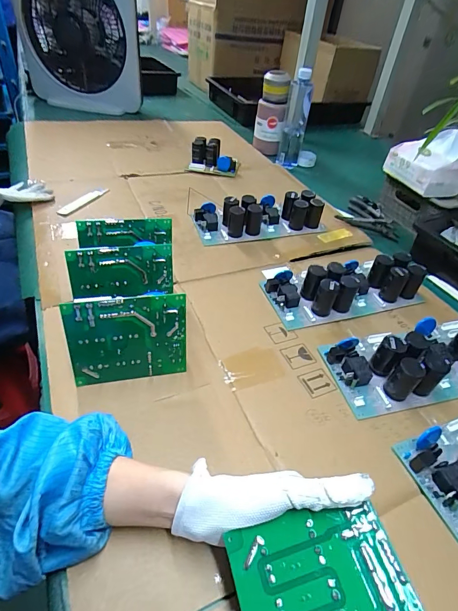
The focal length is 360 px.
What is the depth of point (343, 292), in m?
0.56
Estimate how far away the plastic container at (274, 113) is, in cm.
100.4
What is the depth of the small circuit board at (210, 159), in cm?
89.2
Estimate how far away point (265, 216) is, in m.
0.68
